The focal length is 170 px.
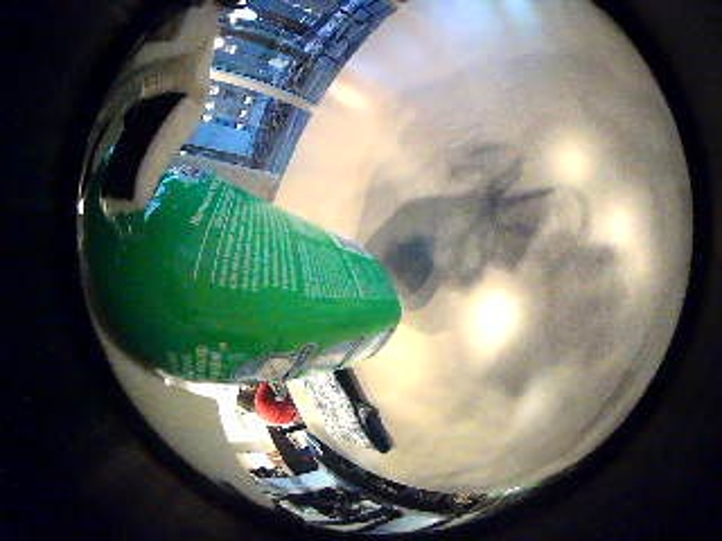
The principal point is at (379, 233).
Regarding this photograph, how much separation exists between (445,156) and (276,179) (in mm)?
1681

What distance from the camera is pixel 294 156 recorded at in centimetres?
48.5

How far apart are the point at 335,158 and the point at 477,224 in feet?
0.847

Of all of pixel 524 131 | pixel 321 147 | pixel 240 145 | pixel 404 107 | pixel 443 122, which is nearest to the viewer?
pixel 524 131

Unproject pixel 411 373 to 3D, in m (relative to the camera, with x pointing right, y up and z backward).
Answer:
(0.024, -0.146, -0.133)

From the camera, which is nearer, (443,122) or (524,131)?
(524,131)

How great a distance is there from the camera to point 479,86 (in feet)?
0.399

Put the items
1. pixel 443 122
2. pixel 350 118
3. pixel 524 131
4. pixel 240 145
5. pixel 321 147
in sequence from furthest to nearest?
pixel 240 145 → pixel 321 147 → pixel 350 118 → pixel 443 122 → pixel 524 131

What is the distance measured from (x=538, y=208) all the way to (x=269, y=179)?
174.6cm

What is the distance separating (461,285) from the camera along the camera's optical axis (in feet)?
0.396

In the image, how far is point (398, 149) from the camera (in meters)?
0.183

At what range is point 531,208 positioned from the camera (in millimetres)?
93

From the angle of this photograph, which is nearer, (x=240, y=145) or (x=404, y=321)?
(x=404, y=321)

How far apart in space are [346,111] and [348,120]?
0.115 ft

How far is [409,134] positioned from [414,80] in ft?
0.300

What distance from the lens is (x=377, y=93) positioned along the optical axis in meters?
0.227

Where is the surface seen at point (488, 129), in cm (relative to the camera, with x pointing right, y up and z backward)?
(8.4, 7.9, -11.7)

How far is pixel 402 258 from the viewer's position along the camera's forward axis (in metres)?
0.162

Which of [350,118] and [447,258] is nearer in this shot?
[447,258]

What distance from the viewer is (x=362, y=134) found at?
0.237 metres

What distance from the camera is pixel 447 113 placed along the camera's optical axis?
14.4 centimetres

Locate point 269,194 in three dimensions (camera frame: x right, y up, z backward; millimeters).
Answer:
(-1048, 267, -1311)

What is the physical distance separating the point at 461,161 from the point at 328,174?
0.237m
